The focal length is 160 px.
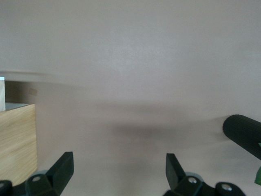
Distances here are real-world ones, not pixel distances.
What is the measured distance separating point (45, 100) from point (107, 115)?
0.223 m

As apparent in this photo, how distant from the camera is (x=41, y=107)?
1.800ft

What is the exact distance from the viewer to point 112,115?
54.8 centimetres

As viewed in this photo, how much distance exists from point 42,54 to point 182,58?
464 millimetres

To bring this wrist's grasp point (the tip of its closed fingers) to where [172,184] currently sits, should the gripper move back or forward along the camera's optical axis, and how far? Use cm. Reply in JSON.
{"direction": "back", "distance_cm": 3.8}

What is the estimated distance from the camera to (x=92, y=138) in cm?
56.3

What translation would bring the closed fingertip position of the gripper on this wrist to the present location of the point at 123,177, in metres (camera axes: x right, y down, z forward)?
(-0.020, 0.231, 0.420)

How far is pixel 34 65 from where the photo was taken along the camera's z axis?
20.75 inches

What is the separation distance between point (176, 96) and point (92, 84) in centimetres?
28.8

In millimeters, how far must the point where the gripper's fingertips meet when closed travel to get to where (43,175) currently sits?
73

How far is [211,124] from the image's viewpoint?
54.6 cm

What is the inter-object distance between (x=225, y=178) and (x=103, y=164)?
1.498 feet

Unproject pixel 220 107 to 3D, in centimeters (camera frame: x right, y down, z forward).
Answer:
(30.6, 3.1, 53.6)

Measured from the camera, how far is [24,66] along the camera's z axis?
0.528 metres

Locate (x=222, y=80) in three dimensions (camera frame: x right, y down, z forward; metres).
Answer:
(0.304, -0.063, 0.522)

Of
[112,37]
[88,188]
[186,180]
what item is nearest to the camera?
[186,180]

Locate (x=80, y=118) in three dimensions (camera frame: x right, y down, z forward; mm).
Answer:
(-177, 68, 552)

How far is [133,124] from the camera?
552 mm

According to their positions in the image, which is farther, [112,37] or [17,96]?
[17,96]

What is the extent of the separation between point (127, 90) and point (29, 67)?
1.114ft

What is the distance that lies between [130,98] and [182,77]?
18.6 cm

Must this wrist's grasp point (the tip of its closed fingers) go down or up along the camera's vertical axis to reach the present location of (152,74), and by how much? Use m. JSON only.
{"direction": "up", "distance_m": 0.140}

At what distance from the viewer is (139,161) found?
57.2 cm

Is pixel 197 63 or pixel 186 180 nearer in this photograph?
pixel 186 180

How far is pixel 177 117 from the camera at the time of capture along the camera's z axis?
0.545 m

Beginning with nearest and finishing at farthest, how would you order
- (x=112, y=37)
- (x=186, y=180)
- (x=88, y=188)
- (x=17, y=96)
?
(x=186, y=180) → (x=112, y=37) → (x=17, y=96) → (x=88, y=188)

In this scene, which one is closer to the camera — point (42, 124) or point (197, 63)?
point (197, 63)
